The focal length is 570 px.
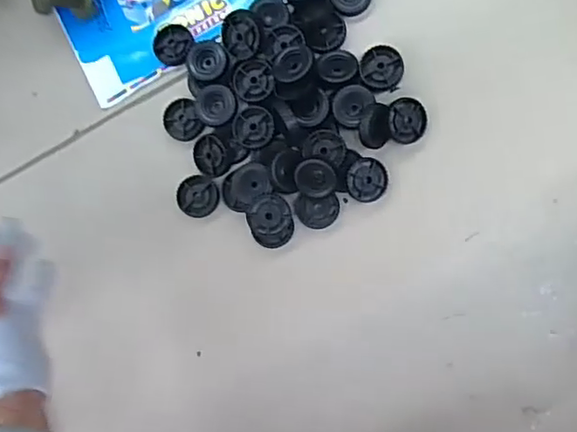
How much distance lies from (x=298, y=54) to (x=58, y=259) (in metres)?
0.312

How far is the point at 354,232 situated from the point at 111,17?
0.365 metres

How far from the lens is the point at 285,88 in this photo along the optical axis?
23.63 inches

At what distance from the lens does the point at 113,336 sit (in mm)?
612

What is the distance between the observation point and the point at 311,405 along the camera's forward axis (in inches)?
23.38

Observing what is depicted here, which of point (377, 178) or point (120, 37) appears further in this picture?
point (120, 37)

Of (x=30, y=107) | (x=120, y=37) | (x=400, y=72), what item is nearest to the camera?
(x=400, y=72)

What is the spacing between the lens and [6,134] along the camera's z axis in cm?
87.8

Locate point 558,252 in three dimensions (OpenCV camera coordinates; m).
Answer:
(0.264, 0.035, 0.537)

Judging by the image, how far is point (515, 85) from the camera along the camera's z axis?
567 millimetres

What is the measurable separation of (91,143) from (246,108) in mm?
178

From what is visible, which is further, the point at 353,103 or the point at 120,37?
the point at 120,37

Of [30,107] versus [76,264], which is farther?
[30,107]

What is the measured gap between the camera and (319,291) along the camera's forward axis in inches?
24.42

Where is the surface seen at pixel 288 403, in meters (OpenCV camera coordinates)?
(0.000, 0.196, 0.586)

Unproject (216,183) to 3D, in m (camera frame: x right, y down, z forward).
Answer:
(-0.076, -0.033, 0.622)

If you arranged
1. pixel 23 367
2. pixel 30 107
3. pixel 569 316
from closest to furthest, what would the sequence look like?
pixel 23 367 < pixel 569 316 < pixel 30 107

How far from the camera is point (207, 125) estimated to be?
0.623 meters

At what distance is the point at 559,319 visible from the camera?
532mm

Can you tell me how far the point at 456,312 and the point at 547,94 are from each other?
0.233m

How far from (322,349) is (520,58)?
36.3cm

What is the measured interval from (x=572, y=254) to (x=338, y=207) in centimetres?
23.8

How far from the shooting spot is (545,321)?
1.759 feet
